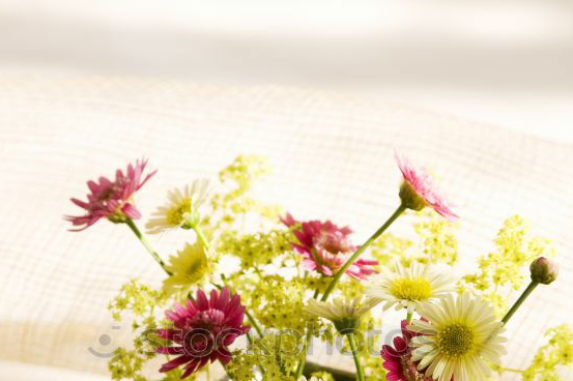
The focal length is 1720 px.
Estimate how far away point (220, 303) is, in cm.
60.1
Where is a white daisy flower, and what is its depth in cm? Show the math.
Pixel: (457, 340)
Edges: (411, 339), (504, 341)
Size in the image = sqrt((504 - 411)**2 + (341 - 339)**2) = 93 px
Physical size ~ 3.0 cm
Depth = focal length * physical size / size in the image = 1720 * 3.0 / 93 = 55.5 cm
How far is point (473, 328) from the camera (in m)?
0.560
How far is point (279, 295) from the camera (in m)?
0.615
